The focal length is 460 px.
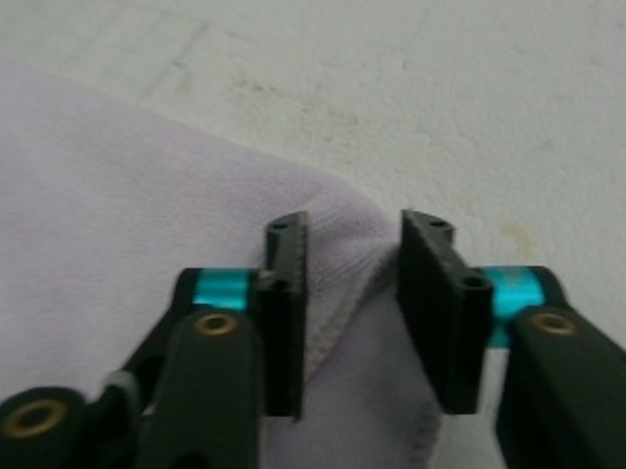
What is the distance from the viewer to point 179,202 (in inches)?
4.76

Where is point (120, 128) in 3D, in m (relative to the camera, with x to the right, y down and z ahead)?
(-0.061, -0.033, 0.143)

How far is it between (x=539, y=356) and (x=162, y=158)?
110 mm

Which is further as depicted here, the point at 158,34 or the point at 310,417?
the point at 158,34

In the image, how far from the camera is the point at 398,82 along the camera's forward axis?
0.489 feet

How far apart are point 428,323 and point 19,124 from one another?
14.8cm

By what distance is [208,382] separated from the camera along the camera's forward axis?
0.06 meters

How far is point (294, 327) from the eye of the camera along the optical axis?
0.07 metres

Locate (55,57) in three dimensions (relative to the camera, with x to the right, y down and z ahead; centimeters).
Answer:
(-9.6, -6.6, 16.7)

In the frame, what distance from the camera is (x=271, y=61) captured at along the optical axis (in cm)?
15.8

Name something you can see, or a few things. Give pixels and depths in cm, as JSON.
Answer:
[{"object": "towel", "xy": [21, 243], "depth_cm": 11.6}]

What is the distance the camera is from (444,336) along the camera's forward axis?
0.250 feet

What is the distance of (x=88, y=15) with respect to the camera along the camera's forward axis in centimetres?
17.8

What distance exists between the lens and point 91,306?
100 mm

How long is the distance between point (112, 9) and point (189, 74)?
5.5cm

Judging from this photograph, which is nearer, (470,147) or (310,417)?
(310,417)

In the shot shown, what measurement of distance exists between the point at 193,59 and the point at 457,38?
9.3 cm

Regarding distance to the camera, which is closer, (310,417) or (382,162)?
(310,417)
